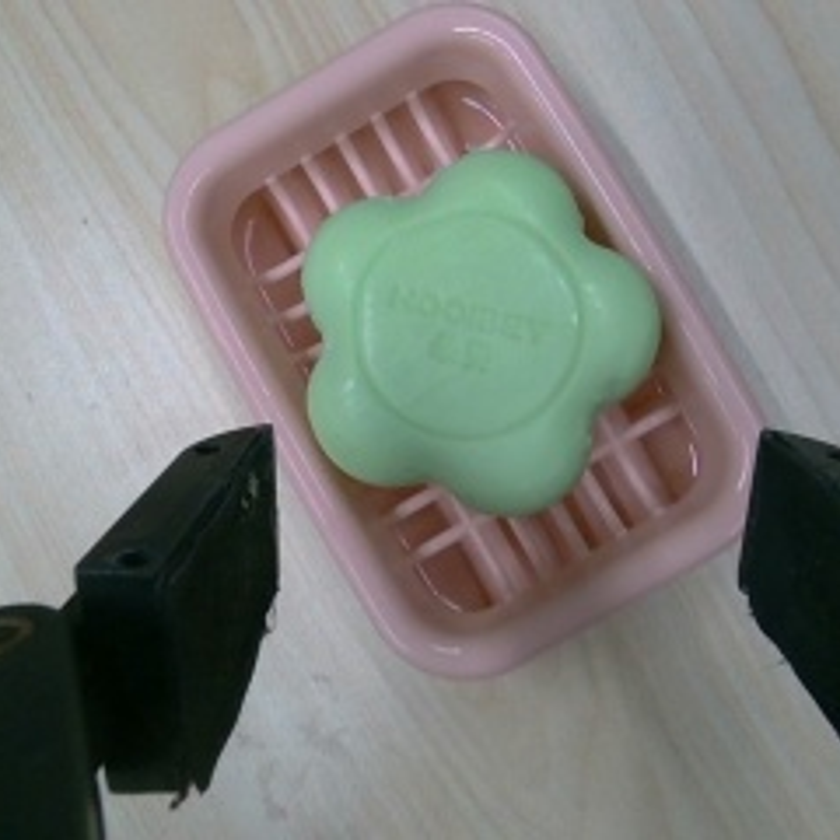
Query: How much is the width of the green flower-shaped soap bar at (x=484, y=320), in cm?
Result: Roughly 6.0 centimetres.
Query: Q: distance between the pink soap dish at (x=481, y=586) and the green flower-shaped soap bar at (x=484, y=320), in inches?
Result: Roughly 2.3 inches.
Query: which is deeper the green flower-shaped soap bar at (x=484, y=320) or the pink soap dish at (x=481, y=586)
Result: The pink soap dish.
